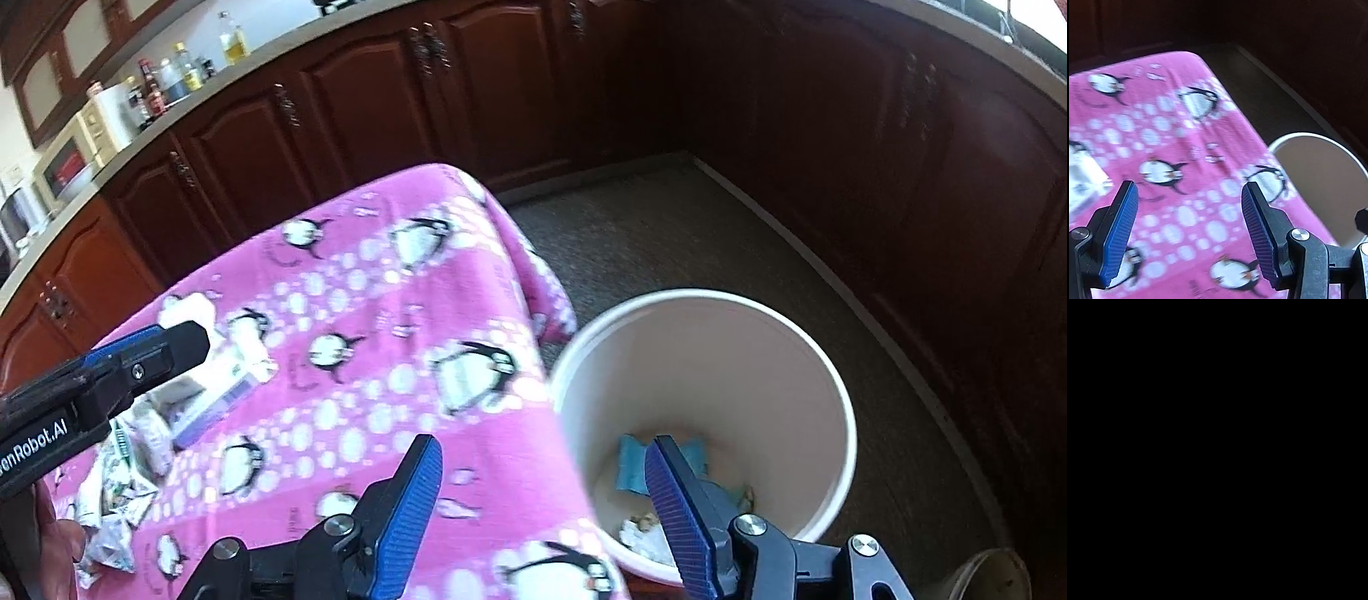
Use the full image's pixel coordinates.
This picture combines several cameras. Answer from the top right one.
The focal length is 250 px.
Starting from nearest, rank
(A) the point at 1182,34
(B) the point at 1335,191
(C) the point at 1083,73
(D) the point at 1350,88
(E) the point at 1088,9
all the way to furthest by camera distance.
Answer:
(C) the point at 1083,73 → (B) the point at 1335,191 → (E) the point at 1088,9 → (D) the point at 1350,88 → (A) the point at 1182,34

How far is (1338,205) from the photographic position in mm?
528

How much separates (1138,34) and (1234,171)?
3.619 feet

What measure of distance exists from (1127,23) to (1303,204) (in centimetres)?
114.0

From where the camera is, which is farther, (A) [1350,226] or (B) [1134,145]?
(A) [1350,226]

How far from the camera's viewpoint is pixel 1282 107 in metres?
1.29

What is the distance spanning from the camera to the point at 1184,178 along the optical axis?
11.03 inches

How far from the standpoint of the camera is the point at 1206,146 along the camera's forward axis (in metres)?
0.31

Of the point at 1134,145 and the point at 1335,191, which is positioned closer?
the point at 1134,145

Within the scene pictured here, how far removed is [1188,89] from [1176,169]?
4.86 inches

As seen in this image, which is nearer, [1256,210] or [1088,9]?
[1256,210]

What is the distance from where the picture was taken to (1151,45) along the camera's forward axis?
47.79 inches

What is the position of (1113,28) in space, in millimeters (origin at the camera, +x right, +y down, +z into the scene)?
(-496, -582, 999)

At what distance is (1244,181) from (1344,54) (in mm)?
967

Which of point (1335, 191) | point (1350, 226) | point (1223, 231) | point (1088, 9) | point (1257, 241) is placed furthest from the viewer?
point (1088, 9)

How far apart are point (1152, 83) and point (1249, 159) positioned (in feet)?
0.55

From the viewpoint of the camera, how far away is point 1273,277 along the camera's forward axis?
7.1 centimetres

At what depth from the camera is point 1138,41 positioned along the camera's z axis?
114.8 cm

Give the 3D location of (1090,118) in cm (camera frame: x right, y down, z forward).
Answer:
(-16.0, -3.7, 27.9)

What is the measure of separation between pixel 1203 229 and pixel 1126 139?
0.473ft

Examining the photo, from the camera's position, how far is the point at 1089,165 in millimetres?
240

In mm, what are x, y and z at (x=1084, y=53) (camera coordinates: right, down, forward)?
(-649, -466, 1004)

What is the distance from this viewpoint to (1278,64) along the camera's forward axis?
1.32 metres
